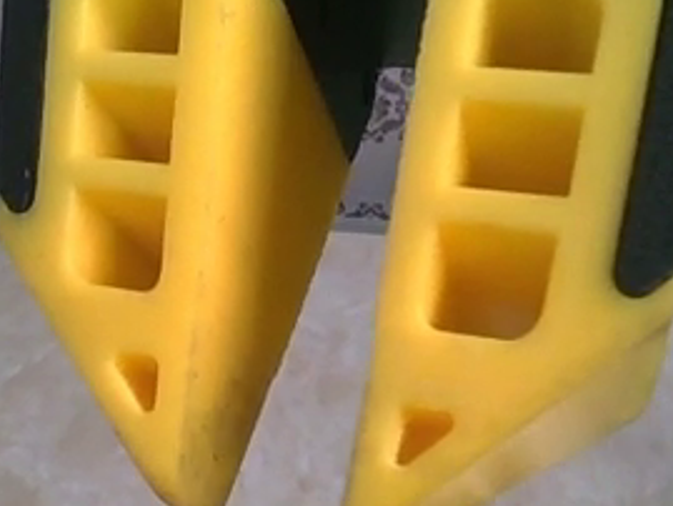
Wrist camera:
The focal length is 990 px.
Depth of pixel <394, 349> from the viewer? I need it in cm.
9 centimetres.
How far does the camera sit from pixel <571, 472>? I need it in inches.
25 inches.
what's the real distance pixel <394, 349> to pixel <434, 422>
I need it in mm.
8 millimetres.
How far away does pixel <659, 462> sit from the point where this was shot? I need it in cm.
64 centimetres.
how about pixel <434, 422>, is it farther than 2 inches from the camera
Yes.
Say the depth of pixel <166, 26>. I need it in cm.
11 centimetres.
